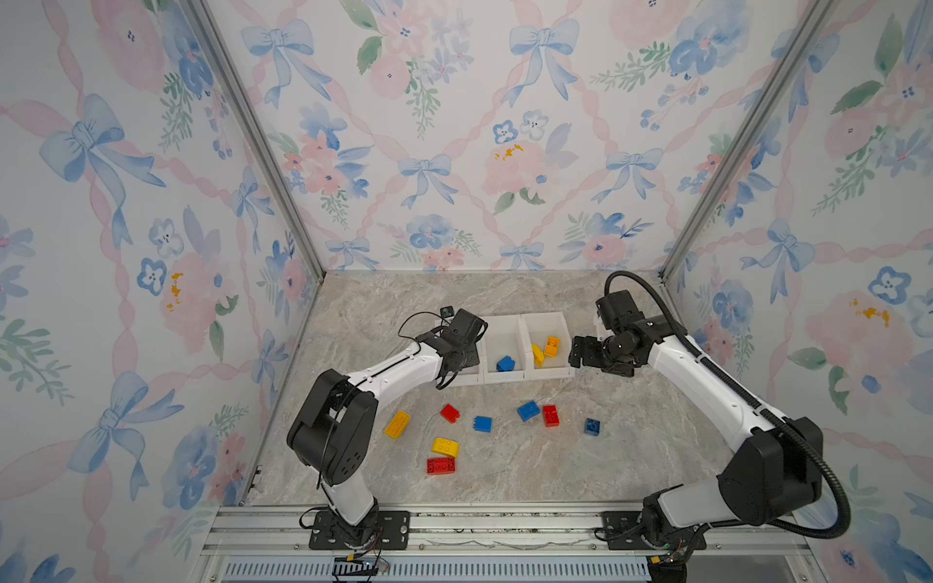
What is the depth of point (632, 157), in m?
0.965
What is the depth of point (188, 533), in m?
0.696
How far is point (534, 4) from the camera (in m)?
0.725
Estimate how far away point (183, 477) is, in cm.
68.3
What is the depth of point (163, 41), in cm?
63.9
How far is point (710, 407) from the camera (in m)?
0.496
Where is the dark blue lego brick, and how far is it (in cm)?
(592, 427), 88.7 cm
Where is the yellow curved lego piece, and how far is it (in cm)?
(538, 352), 100.2 cm
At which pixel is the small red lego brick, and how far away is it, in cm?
(450, 413), 91.6 cm
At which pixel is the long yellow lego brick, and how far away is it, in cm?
(402, 419), 89.0 cm
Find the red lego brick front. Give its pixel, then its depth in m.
(437, 465), 0.825 m
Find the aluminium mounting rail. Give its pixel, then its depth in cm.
(447, 541), 74.7 cm
